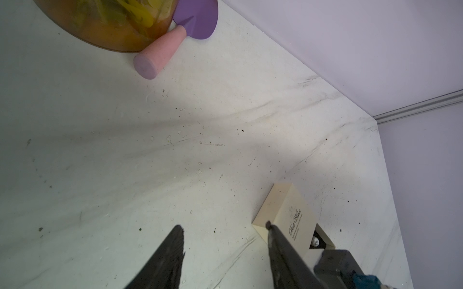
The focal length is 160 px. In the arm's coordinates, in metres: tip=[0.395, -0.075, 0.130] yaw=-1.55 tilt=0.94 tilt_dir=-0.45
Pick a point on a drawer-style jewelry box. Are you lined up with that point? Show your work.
Drawer-style jewelry box: at (285, 210)
Spot straight below the gripper: (175, 219)
Offset right in the picture ≈ 0.143 m
Offset up in the picture ≈ 0.007 m
Picture right, in the arm's axes = (cos(yaw), sin(yaw)) = (cos(-1.55), sin(-1.55)) = (0.021, -1.000)
Picture up, in the arm's axes = (-sin(yaw), cos(yaw)) = (1.000, 0.021)
Move = offset right × picture right + offset up × picture up = 0.143 × (0.021, -1.000) + 0.007 × (1.000, 0.021) = (0.010, -0.143) m
Target = tip + move = (0.395, -0.075) + (0.010, -0.143) = (0.405, -0.218) m
Length of the move = √(0.010² + (-0.143)²) = 0.143 m
Lined up (within 0.02 m)? 0.143 ≥ 0.02, so no
